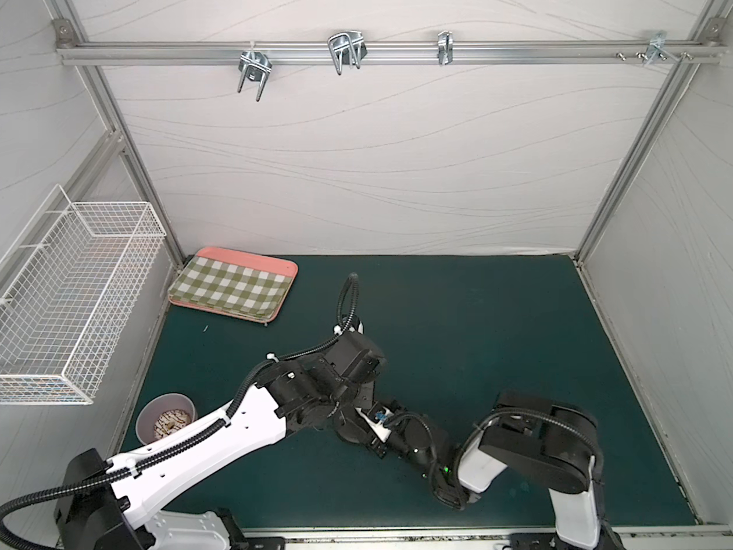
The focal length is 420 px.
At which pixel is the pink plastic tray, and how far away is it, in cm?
(232, 257), 123.2 cm
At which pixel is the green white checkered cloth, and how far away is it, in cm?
(219, 286), 116.2 cm
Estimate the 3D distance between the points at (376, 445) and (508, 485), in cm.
28.5
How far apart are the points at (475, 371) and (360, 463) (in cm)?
33.1
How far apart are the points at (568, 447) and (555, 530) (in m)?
0.237
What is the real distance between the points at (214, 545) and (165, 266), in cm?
83.6
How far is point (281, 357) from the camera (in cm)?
58.3
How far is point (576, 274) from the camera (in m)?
1.213
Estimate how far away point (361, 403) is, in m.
0.685
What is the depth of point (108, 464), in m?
0.424
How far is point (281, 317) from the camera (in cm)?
111.1
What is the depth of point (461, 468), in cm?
67.8
